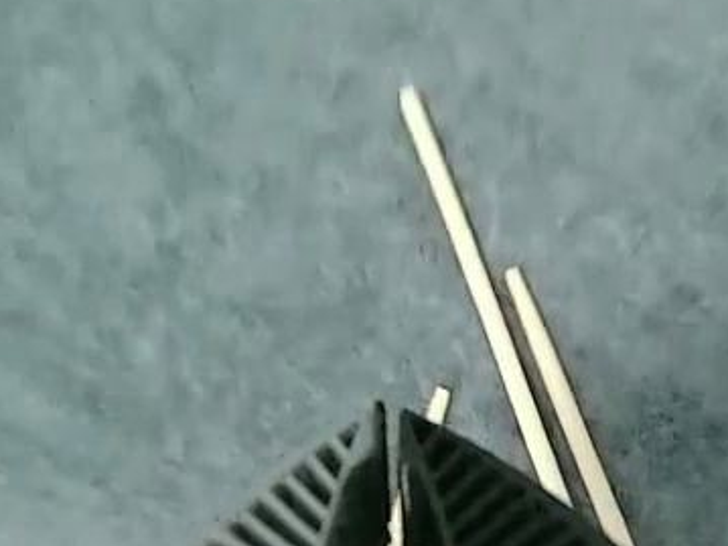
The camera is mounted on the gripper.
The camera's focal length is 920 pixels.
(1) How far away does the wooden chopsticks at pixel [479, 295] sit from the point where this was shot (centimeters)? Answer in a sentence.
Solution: Relative to the camera, the wooden chopsticks at pixel [479, 295] sits at a depth of 24.4 cm.
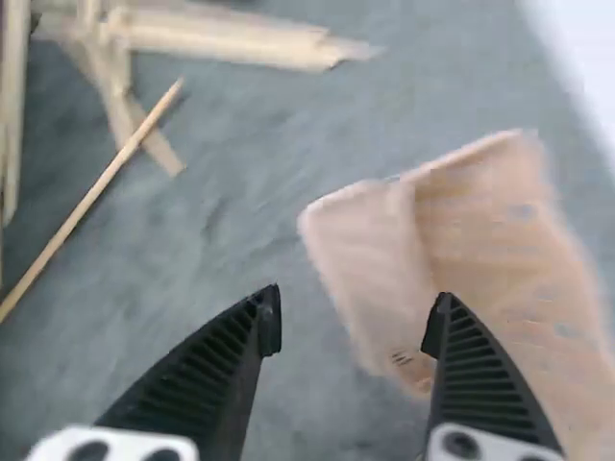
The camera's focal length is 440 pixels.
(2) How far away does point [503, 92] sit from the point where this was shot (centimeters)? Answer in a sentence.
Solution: Relative to the camera, point [503, 92] sits at a depth of 39.3 cm.
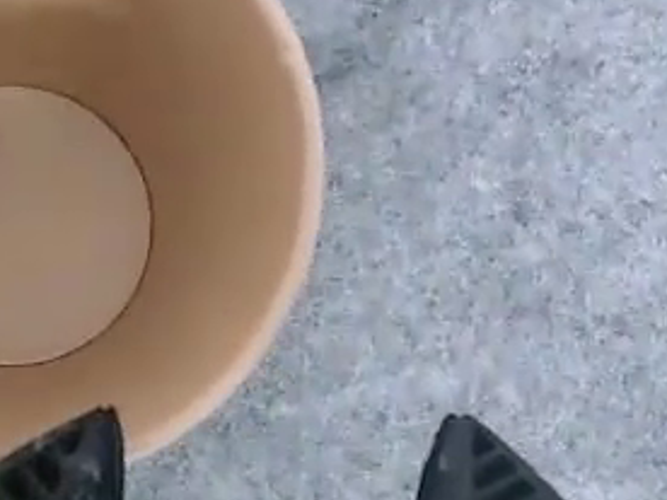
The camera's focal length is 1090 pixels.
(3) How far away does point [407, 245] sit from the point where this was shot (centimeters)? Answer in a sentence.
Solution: Relative to the camera, point [407, 245] sits at a depth of 21.2 cm.
